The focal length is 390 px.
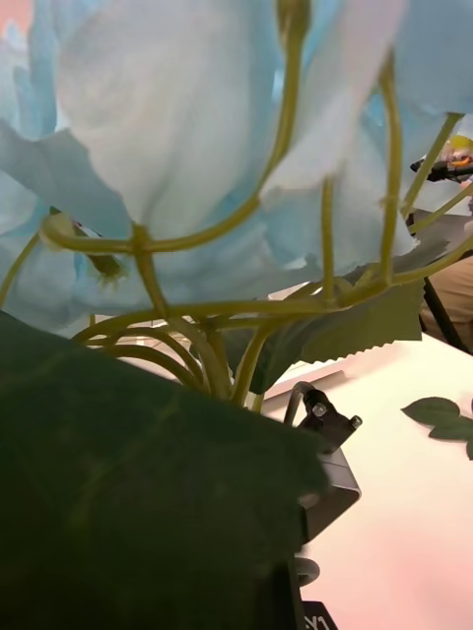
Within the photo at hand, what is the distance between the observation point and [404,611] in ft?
1.09

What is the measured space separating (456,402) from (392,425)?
97 millimetres

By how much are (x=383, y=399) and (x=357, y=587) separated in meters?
0.28

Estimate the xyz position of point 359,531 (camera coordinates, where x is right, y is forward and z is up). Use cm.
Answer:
(13.6, 41.0, -23.0)

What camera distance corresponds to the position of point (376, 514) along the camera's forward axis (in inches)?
16.58

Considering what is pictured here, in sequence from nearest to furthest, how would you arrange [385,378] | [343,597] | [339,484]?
[339,484] → [343,597] → [385,378]

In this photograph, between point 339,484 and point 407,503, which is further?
point 407,503

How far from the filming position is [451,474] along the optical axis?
436mm

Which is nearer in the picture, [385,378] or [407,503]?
[407,503]

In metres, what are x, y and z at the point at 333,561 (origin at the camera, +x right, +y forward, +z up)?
(0.103, 0.388, -0.249)

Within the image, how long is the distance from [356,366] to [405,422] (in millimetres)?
163

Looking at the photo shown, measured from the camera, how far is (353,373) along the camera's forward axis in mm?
665

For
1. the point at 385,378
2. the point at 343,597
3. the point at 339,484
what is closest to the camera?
the point at 339,484

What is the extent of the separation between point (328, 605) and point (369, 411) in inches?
10.84

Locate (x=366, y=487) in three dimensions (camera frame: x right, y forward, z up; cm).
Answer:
(15.9, 45.5, -20.3)

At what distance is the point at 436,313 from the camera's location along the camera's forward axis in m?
1.20

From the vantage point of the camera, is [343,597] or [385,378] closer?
[343,597]

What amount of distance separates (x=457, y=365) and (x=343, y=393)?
182 millimetres

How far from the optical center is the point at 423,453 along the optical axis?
47.5 cm

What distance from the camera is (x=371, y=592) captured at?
35.4 cm

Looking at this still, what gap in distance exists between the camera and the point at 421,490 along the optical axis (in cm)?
43.0

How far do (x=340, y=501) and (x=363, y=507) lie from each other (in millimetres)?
333

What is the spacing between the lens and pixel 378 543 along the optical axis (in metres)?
0.39
